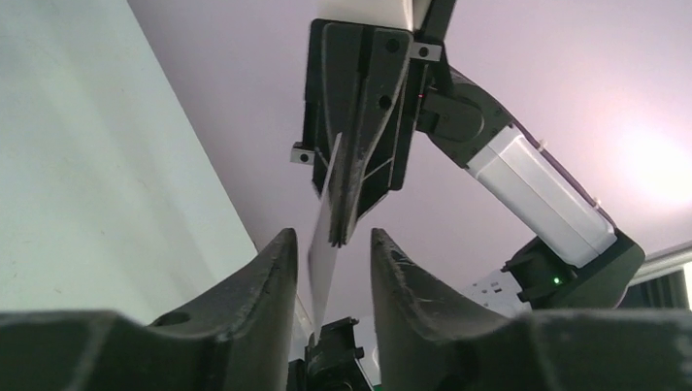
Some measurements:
### I'm trying to tell which is farther from the camera, point [529, 51] or point [547, 165].
Point [529, 51].

### Check whether point [636, 29] lies at a greater depth than point [89, 269]. Write 1 for yes and 0 for no.
1

### How far is it from point [561, 292] over to point [89, 269]? No need to be exact.
About 44 cm.

### What distance is point [561, 292] from the camera at? No need to be exact.
About 42 cm.

